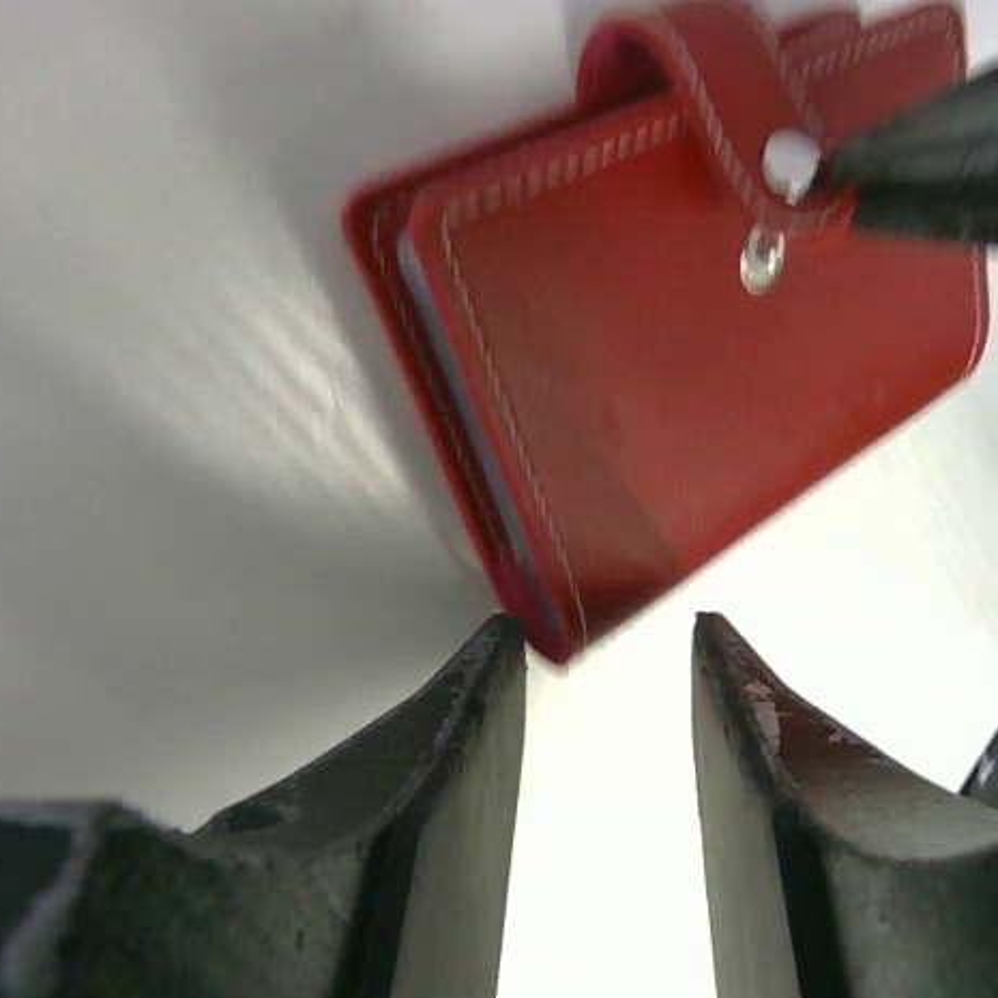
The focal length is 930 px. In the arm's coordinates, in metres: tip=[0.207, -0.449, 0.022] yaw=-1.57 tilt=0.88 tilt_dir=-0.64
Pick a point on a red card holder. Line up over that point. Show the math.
Red card holder: at (657, 380)
Where the gripper would land: (605, 633)
Gap right in the image ≈ 0.003 m
Gap up in the image ≈ 0.041 m
Image right, in the arm's axes = (cos(yaw), sin(yaw)) = (cos(-1.57), sin(-1.57)) = (0.001, -1.000)
Image up, in the arm's axes = (-sin(yaw), cos(yaw)) = (1.000, 0.001)
Move = gap right × image right + gap up × image up = 0.003 × (0.001, -1.000) + 0.041 × (1.000, 0.001) = (0.041, -0.003) m
Goal = tip + move = (0.207, -0.449) + (0.041, -0.003) = (0.248, -0.452) m
Length of the move = √(0.041² + (-0.003)²) = 0.041 m
Lined up before the move (within 0.02 m)? 0.041 ≥ 0.02, so no
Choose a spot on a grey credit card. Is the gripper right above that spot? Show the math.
Grey credit card: at (404, 245)
Where the gripper would land: (605, 633)
Gap right in the image ≈ -0.033 m
Gap up in the image ≈ 0.059 m
Image right, in the arm's axes = (cos(yaw), sin(yaw)) = (cos(-1.57), sin(-1.57)) = (0.001, -1.000)
Image up, in the arm's axes = (-sin(yaw), cos(yaw)) = (1.000, 0.001)
Move = gap right × image right + gap up × image up = -0.033 × (0.001, -1.000) + 0.059 × (1.000, 0.001) = (0.059, 0.033) m
Goal = tip + move = (0.207, -0.449) + (0.059, 0.033) = (0.266, -0.416) m
Length of the move = √(0.059² + 0.033²) = 0.068 m
Lined up (within 0.02 m)? 0.068 ≥ 0.02, so no
